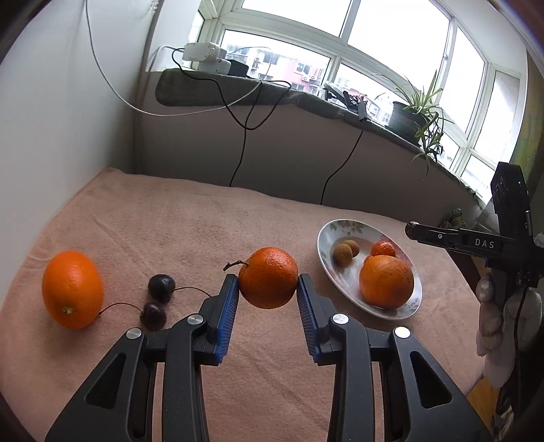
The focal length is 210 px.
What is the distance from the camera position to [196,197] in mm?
305

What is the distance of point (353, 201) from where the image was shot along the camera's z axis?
56.6 cm

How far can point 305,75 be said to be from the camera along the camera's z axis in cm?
98.5

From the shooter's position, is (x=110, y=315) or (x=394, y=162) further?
(x=394, y=162)

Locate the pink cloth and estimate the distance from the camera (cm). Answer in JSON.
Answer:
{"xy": [204, 221], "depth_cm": 27.0}

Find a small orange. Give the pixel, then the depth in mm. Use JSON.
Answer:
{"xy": [268, 277], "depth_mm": 104}

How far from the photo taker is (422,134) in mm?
391

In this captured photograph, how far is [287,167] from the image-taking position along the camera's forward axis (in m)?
0.478

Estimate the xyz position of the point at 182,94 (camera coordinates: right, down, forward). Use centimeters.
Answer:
(-18.0, -27.8, 34.8)

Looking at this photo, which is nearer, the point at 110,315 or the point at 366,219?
the point at 110,315

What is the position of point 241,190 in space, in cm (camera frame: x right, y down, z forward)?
(-4.5, -6.2, 35.3)

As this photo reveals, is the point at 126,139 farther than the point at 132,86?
Yes

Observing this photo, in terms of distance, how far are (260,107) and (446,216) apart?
899 mm

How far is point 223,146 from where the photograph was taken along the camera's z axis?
43.1 cm

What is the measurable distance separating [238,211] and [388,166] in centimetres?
46.6

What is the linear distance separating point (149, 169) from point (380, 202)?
0.667 meters

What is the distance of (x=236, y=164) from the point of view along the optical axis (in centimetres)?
46.0

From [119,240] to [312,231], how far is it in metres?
0.272

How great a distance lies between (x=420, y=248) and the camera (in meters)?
0.384
